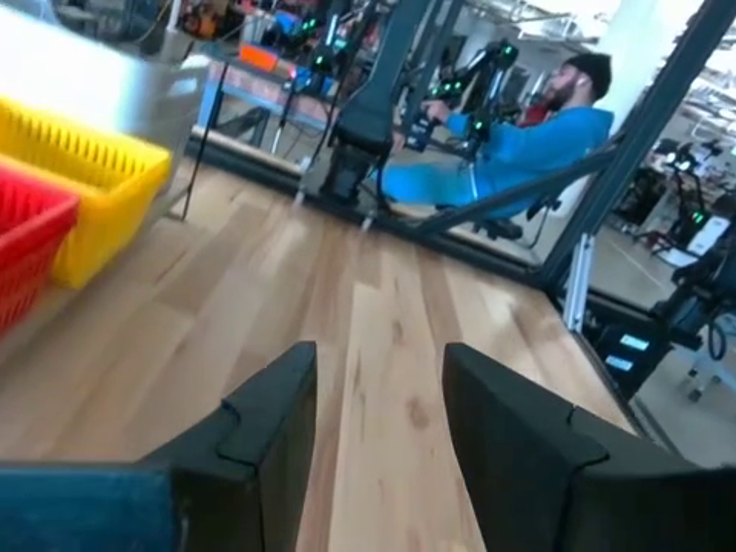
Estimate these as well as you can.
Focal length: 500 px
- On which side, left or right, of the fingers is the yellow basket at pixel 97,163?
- Left
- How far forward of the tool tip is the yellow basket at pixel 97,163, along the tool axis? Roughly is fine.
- Approx. 11 inches
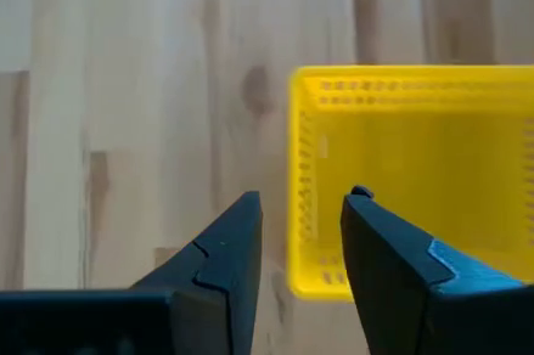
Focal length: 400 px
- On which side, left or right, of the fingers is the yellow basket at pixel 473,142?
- Right
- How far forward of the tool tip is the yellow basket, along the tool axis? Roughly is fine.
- Approx. 5 inches
